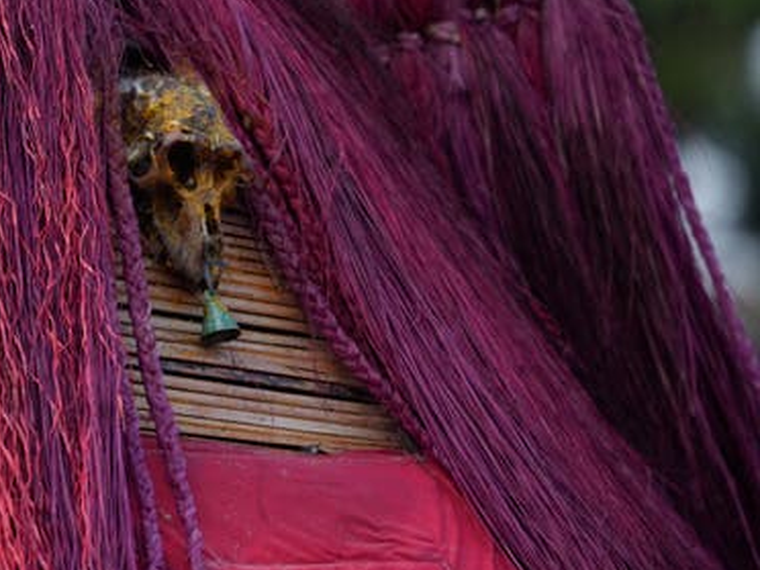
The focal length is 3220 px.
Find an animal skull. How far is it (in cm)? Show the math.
Pixel: (180, 170)
Opposite edges: (162, 74), (203, 291)
Size in pixels = sqrt((203 - 162)^2 + (291 - 74)^2) = 221 px
Actual size: about 15.0 cm
Distance = focal length * actual size / size in pixels = 3220 * 15.0 / 221 = 218.6 cm
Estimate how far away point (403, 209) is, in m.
2.311
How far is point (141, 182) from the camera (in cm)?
218.8
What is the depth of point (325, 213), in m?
2.229
